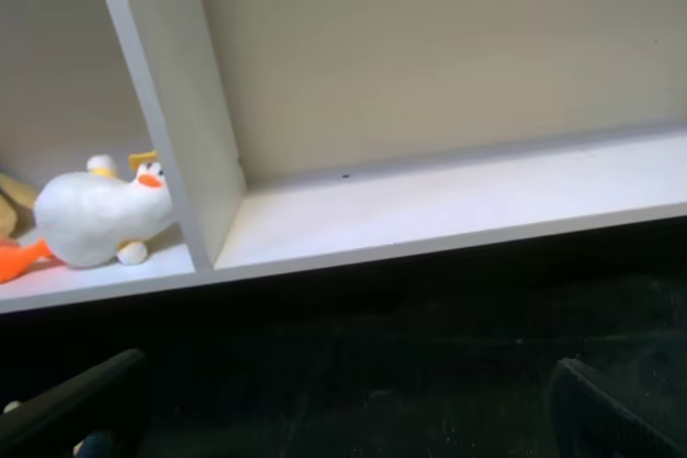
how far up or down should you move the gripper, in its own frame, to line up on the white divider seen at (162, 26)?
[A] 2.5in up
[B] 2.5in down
[A]
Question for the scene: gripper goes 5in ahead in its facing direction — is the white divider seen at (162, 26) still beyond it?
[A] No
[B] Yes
[B]
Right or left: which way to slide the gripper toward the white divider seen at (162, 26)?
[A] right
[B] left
[B]
